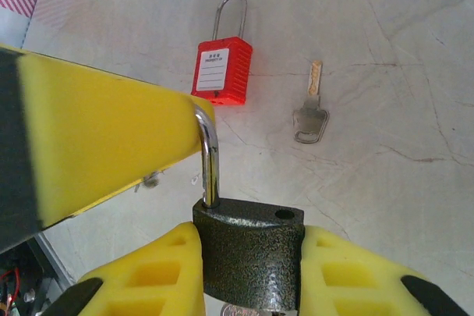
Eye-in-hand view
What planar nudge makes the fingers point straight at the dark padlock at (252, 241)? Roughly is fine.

right 0 cm, up 1 cm

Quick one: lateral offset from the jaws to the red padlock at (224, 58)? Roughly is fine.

left 2 cm

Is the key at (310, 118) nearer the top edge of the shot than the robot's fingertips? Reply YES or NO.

YES

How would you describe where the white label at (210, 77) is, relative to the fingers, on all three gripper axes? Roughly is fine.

left 3 cm, up 1 cm, forward 15 cm

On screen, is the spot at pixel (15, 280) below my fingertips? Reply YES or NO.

YES

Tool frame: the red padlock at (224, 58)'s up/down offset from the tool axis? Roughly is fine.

up 2 cm

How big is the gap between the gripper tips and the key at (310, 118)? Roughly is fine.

approximately 11 cm

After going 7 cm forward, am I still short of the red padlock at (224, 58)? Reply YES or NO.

YES

